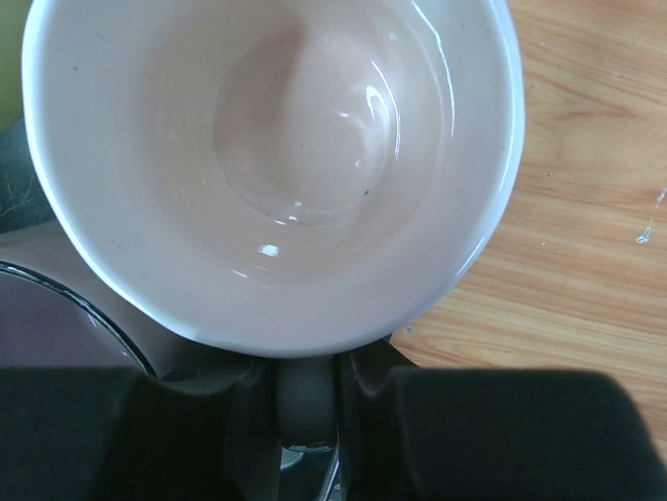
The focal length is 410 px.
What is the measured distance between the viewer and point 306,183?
151 millimetres

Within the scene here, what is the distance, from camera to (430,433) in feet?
0.099

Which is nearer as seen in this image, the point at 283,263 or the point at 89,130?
the point at 89,130

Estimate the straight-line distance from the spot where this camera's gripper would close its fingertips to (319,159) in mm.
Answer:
52

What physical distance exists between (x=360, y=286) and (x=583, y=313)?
128 mm

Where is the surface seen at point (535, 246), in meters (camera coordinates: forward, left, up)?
(0.166, -0.084, 0.000)

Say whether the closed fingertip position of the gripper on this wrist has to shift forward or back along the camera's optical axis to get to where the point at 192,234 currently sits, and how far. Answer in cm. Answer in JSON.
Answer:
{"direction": "back", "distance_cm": 4.1}

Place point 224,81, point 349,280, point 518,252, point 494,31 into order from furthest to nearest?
point 518,252 > point 224,81 > point 349,280 > point 494,31

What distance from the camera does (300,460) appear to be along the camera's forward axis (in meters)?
0.205

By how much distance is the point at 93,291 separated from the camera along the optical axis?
95 millimetres

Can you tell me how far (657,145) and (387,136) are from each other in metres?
0.103

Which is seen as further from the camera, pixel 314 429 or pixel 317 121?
pixel 317 121

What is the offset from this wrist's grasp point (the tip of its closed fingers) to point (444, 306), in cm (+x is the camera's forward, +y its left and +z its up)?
(2.8, -5.6, -0.6)

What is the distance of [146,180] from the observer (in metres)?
0.105

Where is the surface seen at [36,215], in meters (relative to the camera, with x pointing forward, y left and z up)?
(0.178, 0.130, 0.014)

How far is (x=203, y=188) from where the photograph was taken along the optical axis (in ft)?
0.416

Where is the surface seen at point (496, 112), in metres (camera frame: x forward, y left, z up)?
(0.086, -0.035, 0.029)

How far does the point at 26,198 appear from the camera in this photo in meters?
0.176

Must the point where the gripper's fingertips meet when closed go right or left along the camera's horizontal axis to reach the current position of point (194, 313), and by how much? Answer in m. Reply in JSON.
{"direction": "left", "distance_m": 0.023}

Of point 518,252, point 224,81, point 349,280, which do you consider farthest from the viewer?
point 518,252

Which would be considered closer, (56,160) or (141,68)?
(56,160)

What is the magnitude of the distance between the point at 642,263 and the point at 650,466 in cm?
17.1

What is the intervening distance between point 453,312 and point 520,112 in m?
0.113

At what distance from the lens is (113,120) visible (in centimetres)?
9.7

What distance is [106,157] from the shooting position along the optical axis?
0.311 feet

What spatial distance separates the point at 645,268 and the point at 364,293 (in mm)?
140

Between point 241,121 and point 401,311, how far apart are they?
3.77 inches
